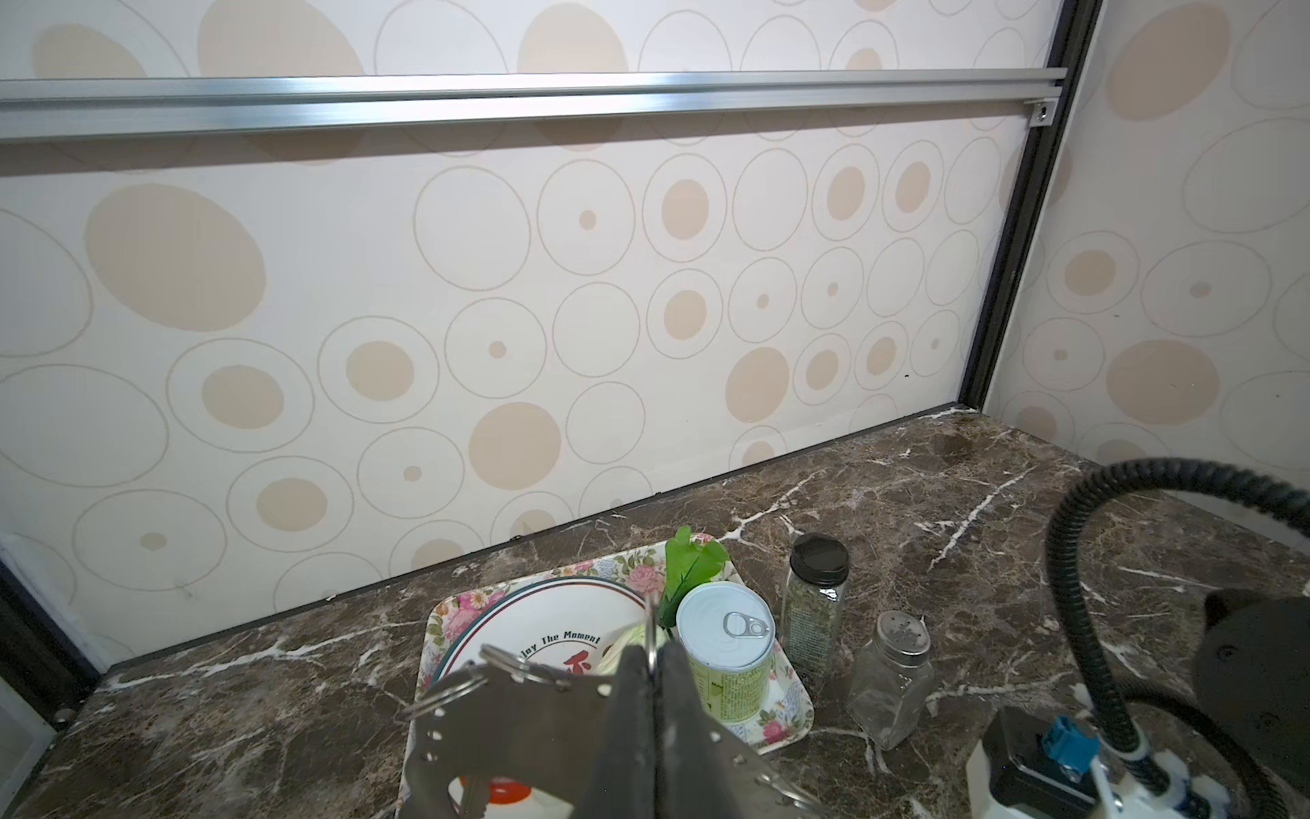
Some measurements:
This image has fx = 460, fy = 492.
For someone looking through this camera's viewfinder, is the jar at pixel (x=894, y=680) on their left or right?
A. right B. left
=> A
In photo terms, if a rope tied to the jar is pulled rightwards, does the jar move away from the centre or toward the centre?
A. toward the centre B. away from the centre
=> B
